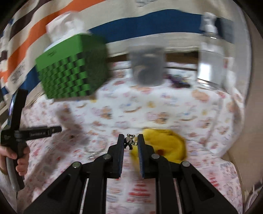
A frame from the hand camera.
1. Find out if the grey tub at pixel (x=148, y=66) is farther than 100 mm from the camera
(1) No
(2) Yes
2
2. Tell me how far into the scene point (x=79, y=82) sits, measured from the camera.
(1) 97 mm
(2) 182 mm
2
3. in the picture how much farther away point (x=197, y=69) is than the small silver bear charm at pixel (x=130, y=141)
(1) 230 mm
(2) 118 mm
2
